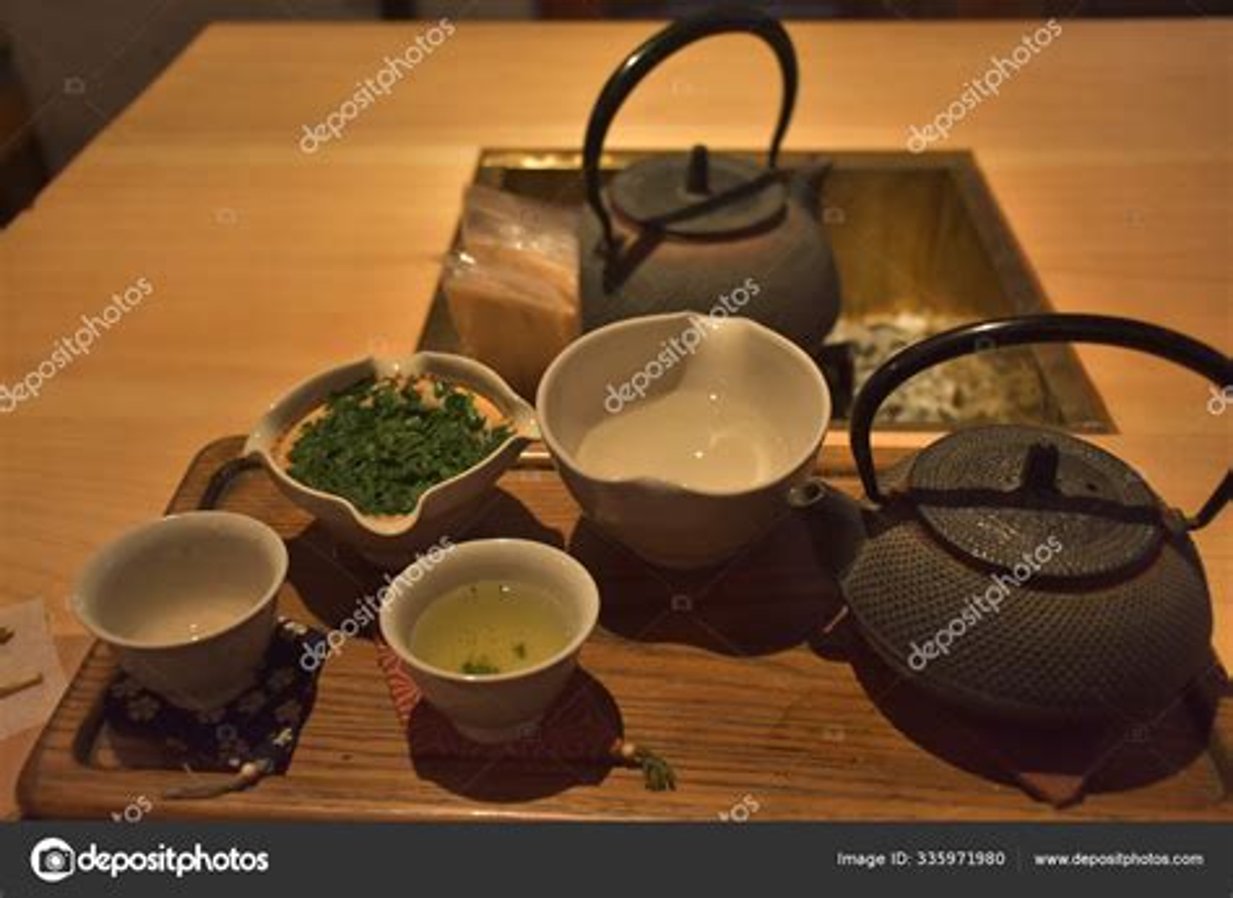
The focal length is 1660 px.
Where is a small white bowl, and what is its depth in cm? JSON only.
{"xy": [435, 501], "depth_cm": 63.3}
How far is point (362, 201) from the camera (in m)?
0.95
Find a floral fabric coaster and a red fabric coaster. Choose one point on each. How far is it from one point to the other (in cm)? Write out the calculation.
Floral fabric coaster: pixel (232, 722), depth: about 60.2 cm
Red fabric coaster: pixel (552, 737), depth: about 59.4 cm
Gap in the image plane: about 11.7 cm
Depth gap = 60.2 - 59.4 = 0.8 cm
Straight-line distance = sqrt(gap in the image plane^2 + depth gap^2) = sqrt(11.7^2 + 0.8^2) = 11.7 cm
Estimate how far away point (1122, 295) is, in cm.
84.4
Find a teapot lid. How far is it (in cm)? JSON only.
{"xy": [1036, 503], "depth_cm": 57.6}
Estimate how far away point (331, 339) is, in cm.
82.9
